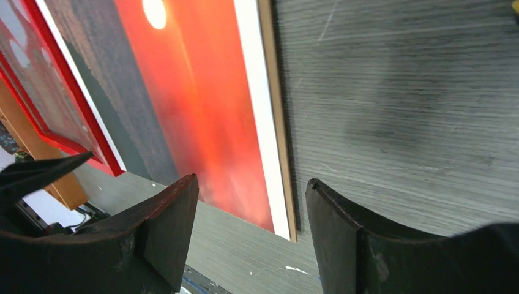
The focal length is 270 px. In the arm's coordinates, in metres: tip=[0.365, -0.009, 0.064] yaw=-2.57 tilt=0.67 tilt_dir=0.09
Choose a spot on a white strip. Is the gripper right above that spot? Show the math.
White strip: pixel (265, 137)
Where the gripper would land: (296, 140)
Offset right in the image: about -0.021 m
Offset up in the image: about -0.002 m
Image right, in the arm's axes = (cos(yaw), sin(yaw)) = (cos(-2.57), sin(-2.57)) = (-0.841, -0.541)
Image up, in the arm's axes = (-sin(yaw), cos(yaw)) = (0.541, -0.841)
Move = offset right * image right + offset up * image up = -0.021 * (-0.841, -0.541) + (-0.002) * (0.541, -0.841) = (0.017, 0.013) m
New position = tip + move = (0.365, -0.009) + (0.017, 0.013) = (0.382, 0.004) m
Distance to move = sqrt(0.017^2 + 0.013^2) = 0.021 m
Lined up (within 0.02 m)? 0.021 >= 0.02, so no
